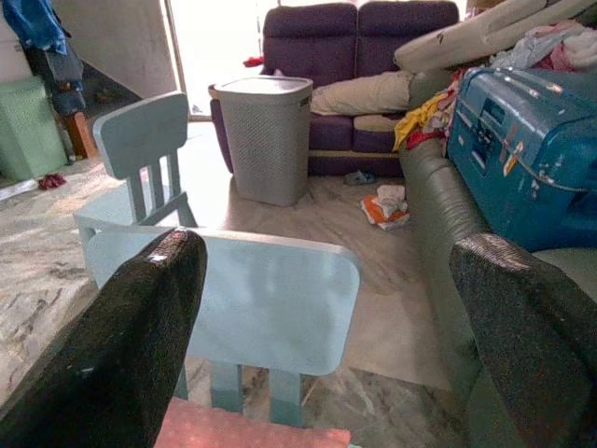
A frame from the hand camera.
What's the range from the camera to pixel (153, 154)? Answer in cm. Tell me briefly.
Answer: 117.1 cm.
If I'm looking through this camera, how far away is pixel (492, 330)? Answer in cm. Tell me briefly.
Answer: It's 8.5 cm away.
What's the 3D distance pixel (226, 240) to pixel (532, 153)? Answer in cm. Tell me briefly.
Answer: Just about 53.7 cm.
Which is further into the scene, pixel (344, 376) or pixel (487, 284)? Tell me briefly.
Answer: It's pixel (344, 376).
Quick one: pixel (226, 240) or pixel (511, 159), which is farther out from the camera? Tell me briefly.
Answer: pixel (511, 159)
